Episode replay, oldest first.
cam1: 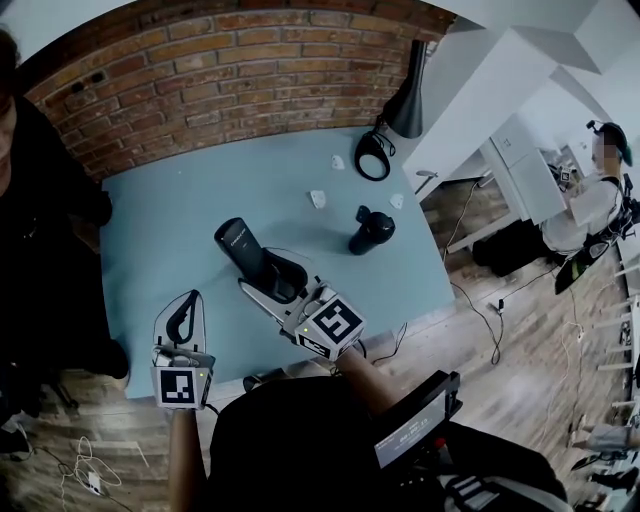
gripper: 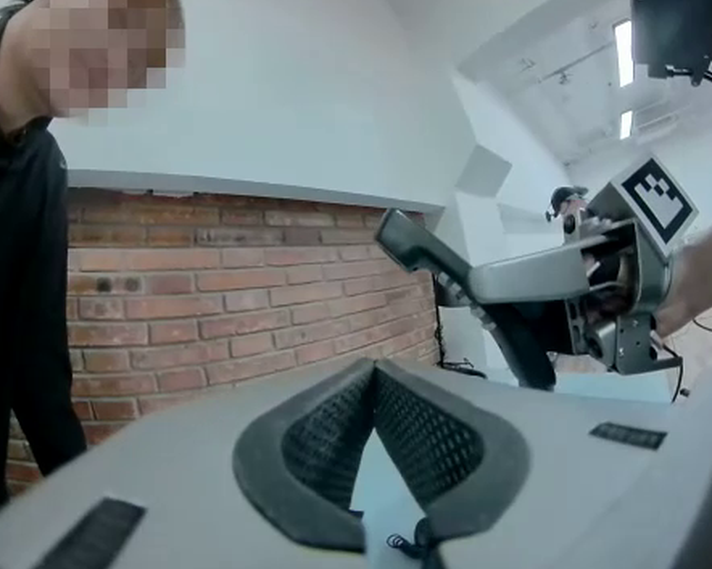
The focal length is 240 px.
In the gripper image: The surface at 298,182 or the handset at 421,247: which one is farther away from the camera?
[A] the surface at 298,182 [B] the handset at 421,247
A
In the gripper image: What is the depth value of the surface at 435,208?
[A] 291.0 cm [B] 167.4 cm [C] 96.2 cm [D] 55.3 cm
C
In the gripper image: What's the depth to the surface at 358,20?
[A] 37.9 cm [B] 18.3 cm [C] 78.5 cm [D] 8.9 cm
C
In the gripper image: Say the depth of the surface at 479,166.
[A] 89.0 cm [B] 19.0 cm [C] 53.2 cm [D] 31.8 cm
A
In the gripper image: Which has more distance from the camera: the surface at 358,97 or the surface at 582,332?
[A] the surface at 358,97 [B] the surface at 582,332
A
